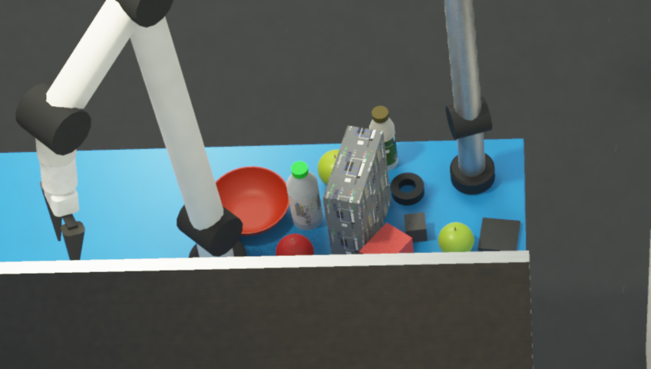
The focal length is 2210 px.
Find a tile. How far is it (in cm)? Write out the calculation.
Location: (498, 234)
Edge pixels: (480, 234), (518, 237)
Apparent size = √((518 - 480)² + (237 - 234)²) = 38 px
Physical size ≈ 6.7 cm
Depth = focal length · physical size / apparent size = 2210 · 6.7 / 38 = 389.7 cm
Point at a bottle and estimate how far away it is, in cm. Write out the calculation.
Location: (304, 197)
Edge pixels: (289, 198), (318, 193)
Apparent size = √((318 - 289)² + (198 - 193)²) = 29 px
Physical size ≈ 5.3 cm
Depth = focal length · physical size / apparent size = 2210 · 5.3 / 29 = 403.9 cm
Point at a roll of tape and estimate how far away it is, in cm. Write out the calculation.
Location: (409, 196)
Edge pixels: (391, 188), (424, 188)
Apparent size = 424 - 391 = 33 px
Physical size ≈ 6.0 cm
Depth = focal length · physical size / apparent size = 2210 · 6.0 / 33 = 401.8 cm
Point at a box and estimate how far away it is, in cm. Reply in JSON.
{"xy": [357, 191], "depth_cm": 378.3}
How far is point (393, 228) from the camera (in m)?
3.873
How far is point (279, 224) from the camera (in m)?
4.008
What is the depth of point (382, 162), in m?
3.895
